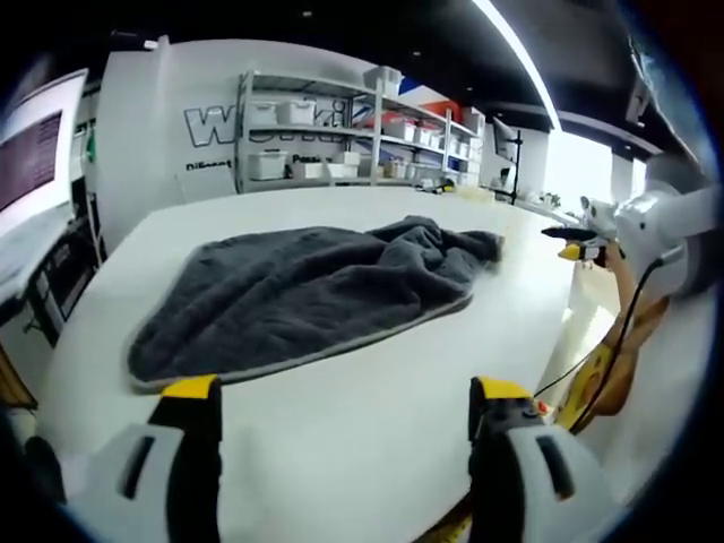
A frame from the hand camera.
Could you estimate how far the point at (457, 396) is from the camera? Roughly 15.6 cm.
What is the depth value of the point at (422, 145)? Roughly 334.5 cm.
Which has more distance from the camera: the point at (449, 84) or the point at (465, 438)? The point at (449, 84).
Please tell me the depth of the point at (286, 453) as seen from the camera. Roughly 11.1 cm.
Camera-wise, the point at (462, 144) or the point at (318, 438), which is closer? The point at (318, 438).
